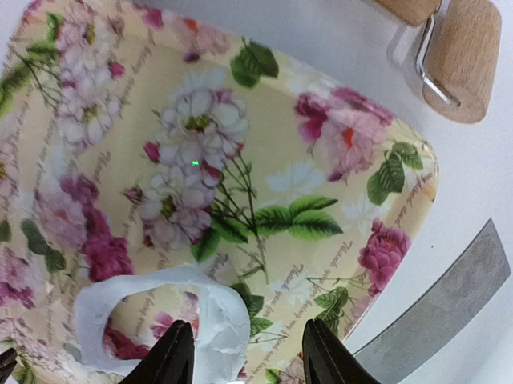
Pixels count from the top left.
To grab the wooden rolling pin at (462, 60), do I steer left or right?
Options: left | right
right
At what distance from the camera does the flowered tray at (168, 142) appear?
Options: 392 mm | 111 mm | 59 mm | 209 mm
111 mm
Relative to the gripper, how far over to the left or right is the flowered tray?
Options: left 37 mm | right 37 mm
left 37 mm
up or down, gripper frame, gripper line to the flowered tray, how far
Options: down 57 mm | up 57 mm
up 57 mm
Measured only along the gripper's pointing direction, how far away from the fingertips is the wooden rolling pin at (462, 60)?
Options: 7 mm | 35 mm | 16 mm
35 mm
